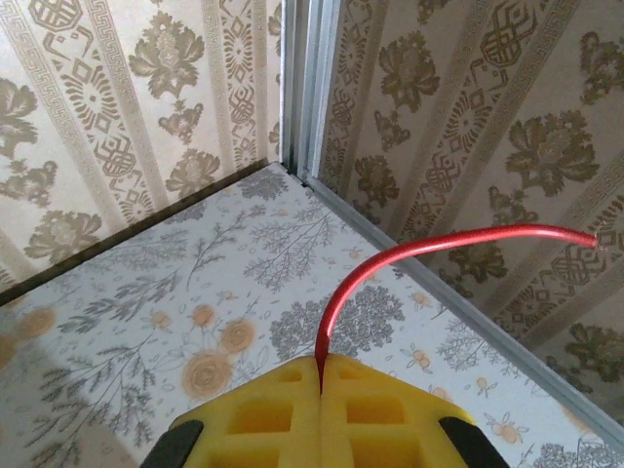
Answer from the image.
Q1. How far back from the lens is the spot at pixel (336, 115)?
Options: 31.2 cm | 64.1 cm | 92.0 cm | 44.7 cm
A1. 44.7 cm

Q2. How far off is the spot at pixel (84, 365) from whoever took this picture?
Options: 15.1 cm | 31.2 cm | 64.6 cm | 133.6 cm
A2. 31.2 cm

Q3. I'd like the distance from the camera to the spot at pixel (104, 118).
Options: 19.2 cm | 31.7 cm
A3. 31.7 cm

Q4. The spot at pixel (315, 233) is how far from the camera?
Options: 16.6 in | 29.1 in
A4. 16.6 in

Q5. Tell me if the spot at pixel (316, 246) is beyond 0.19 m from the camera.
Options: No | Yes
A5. Yes

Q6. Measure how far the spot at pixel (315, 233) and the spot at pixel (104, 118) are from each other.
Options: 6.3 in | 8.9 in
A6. 8.9 in

